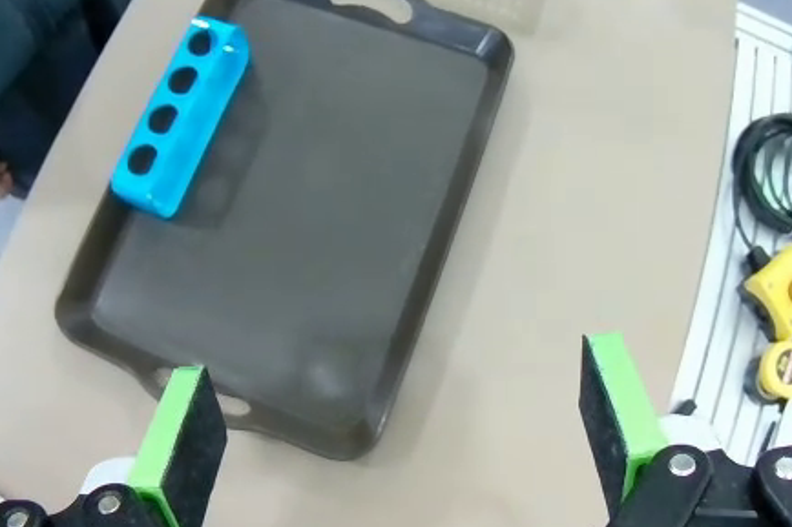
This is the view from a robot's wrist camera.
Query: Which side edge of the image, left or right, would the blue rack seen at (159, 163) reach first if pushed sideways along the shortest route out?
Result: left
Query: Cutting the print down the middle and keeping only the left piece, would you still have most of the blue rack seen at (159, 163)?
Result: yes
